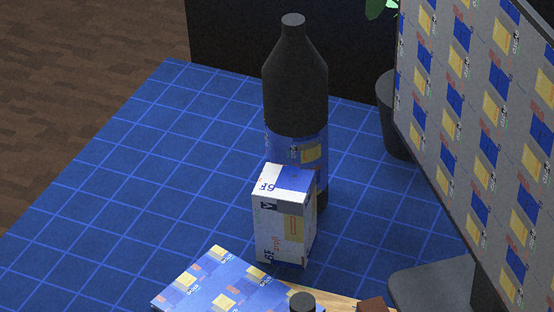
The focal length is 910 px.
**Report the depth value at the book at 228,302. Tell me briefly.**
119.0 cm, roughly.

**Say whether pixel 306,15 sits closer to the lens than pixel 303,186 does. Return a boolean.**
False

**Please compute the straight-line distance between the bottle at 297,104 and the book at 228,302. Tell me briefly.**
Around 27.3 cm, point to point.

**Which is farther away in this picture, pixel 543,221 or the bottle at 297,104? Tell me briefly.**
The bottle at 297,104 sits farther back.

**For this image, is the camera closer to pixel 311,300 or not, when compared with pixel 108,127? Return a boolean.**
True

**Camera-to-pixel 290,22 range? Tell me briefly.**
Roughly 113.7 cm from the viewpoint.

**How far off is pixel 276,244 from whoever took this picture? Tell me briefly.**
Somewhere near 122.1 cm.

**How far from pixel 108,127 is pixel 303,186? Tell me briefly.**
My estimate is 44.6 cm.

